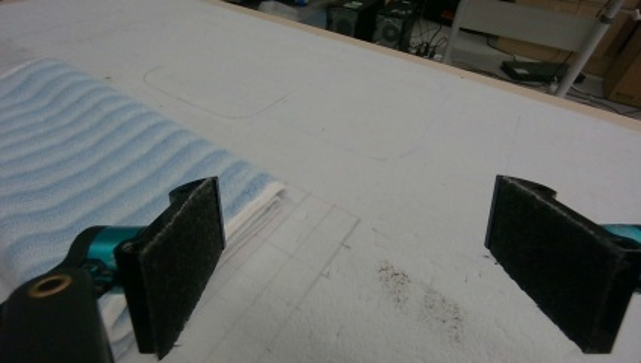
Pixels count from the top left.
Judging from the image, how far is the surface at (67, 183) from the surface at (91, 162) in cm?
2.2 centimeters
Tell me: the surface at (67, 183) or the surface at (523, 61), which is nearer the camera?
the surface at (67, 183)
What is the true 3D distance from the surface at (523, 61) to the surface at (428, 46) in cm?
62.1 centimeters
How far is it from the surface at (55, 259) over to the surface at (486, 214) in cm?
25.5 centimeters
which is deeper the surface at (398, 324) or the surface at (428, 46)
the surface at (428, 46)
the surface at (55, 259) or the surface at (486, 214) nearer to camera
the surface at (55, 259)
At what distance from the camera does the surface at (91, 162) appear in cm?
22.9 centimeters
